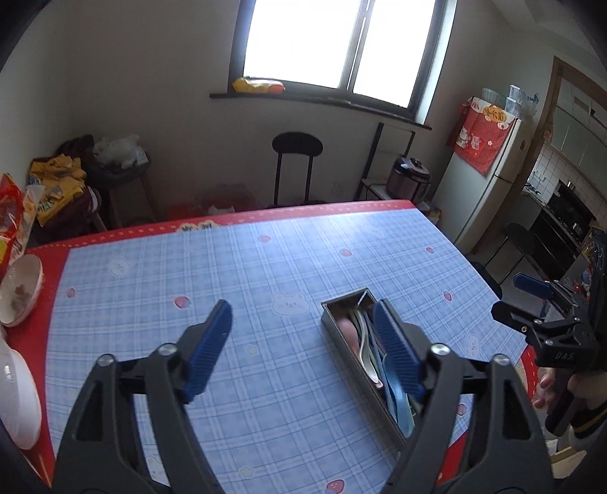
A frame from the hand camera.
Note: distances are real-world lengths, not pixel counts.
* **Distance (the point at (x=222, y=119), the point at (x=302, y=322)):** 103.1 cm.
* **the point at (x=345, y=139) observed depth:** 134.2 cm.
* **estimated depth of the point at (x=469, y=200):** 153.6 cm.
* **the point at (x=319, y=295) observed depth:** 42.5 cm.
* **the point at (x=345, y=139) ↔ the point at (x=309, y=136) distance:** 40.3 cm.
